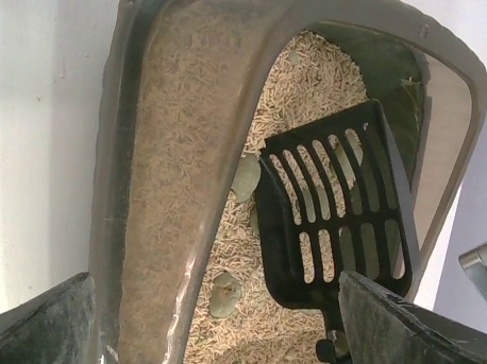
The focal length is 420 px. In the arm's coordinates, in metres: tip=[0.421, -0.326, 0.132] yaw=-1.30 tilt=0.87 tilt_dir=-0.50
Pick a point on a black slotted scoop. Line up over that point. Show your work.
Black slotted scoop: pixel (333, 191)
Where the gripper would land: (184, 267)
Gap right in the image ~ 0.124 m
Gap up in the image ~ 0.011 m
Image right, in the arm's axes = (cos(yaw), sin(yaw)) = (cos(-1.30), sin(-1.30)) = (0.267, -0.964)
Image up, in the arm's axes = (-sin(yaw), cos(yaw)) = (0.964, 0.267)
Move = gap right * image right + gap up * image up = 0.124 * (0.267, -0.964) + 0.011 * (0.964, 0.267) = (0.044, -0.117) m
Goal = tip + move = (0.421, -0.326) + (0.044, -0.117) = (0.465, -0.443) m
Distance to move = sqrt(0.044**2 + (-0.117)**2) = 0.125 m
Lined up before moving (within 0.02 m)? 0.125 >= 0.02, so no
